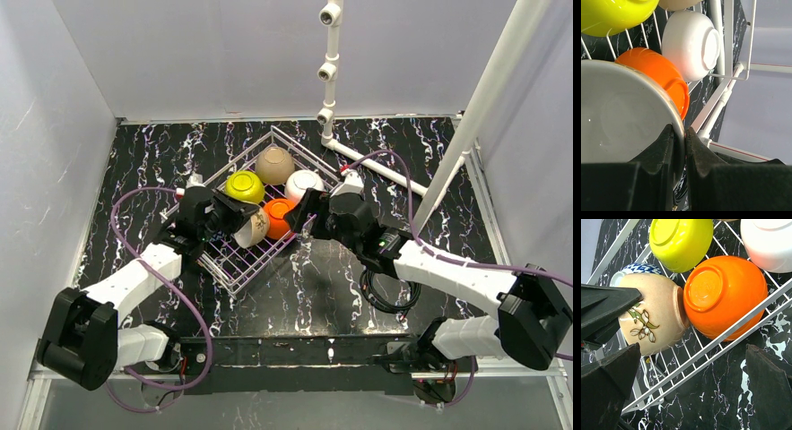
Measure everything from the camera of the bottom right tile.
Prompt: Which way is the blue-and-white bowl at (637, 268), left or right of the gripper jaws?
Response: left

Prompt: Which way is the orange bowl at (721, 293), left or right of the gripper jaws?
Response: right

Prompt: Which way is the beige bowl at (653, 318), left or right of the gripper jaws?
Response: left

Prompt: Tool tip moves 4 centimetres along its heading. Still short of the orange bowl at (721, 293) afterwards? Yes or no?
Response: yes

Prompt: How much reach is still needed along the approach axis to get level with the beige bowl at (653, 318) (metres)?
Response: 0.065 metres

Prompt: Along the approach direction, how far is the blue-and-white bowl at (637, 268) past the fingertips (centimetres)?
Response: 20.8 centimetres

